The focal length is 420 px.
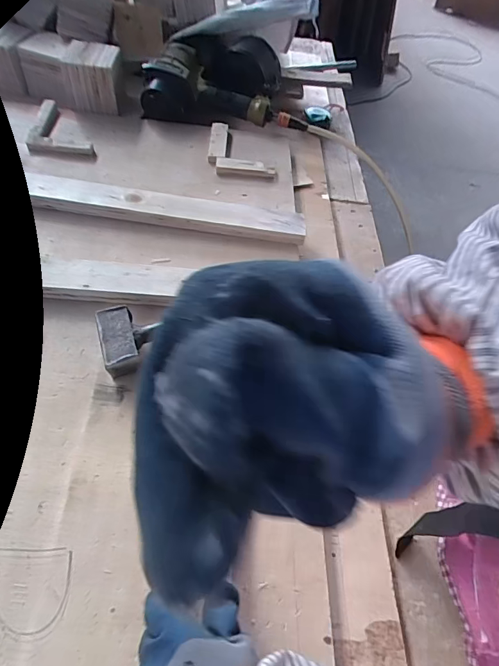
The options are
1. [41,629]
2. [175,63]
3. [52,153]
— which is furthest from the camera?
[175,63]

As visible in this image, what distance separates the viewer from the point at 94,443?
446 millimetres

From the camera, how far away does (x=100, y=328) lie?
1.637 ft

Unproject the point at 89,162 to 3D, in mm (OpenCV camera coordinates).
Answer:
(-273, -290, 714)

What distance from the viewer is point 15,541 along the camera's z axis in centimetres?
38.6

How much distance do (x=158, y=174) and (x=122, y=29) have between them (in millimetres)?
382

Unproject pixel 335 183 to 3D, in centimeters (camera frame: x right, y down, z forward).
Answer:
(17.3, -29.8, 83.8)

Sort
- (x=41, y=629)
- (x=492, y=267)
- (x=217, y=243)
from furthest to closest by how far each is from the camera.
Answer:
1. (x=217, y=243)
2. (x=41, y=629)
3. (x=492, y=267)

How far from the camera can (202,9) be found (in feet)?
3.08

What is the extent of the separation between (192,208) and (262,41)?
1.513 feet

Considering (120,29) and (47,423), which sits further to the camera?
(120,29)

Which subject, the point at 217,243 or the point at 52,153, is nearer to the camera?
the point at 217,243

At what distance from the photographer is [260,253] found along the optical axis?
0.64 m

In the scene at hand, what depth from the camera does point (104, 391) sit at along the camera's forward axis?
1.589 feet

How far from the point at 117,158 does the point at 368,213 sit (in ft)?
1.55

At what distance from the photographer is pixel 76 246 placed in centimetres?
61.5

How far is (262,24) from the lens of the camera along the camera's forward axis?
2.656 ft

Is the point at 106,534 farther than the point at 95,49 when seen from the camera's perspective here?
No

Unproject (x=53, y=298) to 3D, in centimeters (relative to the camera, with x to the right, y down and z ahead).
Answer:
(-25.0, -4.4, 53.4)

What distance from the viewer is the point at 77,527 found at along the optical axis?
39.9 cm

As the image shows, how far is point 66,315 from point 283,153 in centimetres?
52.8

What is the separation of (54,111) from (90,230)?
12.90 inches

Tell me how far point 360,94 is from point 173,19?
1.80 meters
